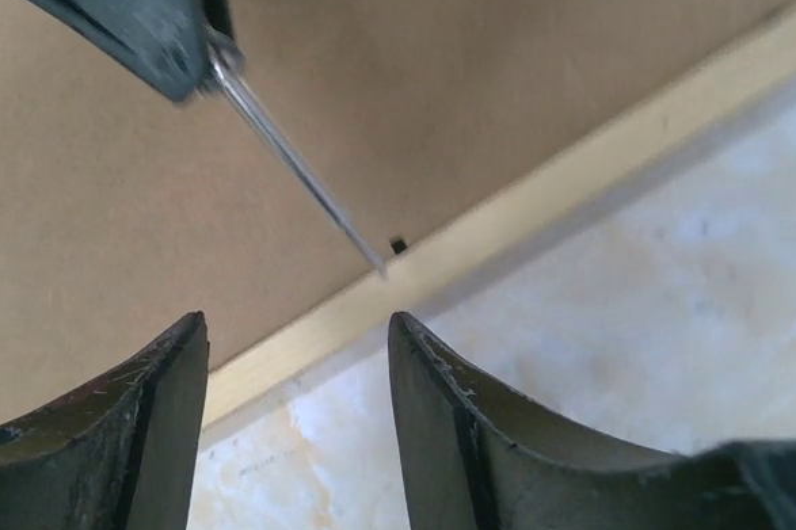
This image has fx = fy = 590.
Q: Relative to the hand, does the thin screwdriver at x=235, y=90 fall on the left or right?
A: Left.
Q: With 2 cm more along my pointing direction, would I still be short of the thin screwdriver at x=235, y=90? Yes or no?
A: Yes.
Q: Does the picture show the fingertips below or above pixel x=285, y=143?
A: Below.
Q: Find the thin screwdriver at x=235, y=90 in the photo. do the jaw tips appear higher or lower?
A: Lower.
